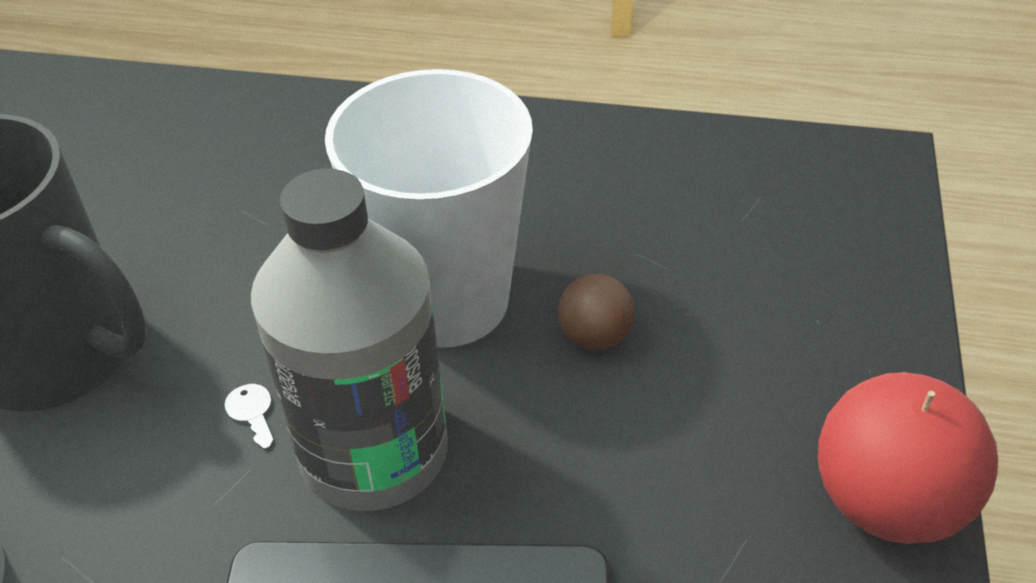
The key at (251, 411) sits 52 cm from the camera.
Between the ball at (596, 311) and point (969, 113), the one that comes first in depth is the ball at (596, 311).
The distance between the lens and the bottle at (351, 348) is 40 cm.
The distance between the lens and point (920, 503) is 42 cm.
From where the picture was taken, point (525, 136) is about 48 cm away.
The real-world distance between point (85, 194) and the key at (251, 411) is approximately 20 cm.
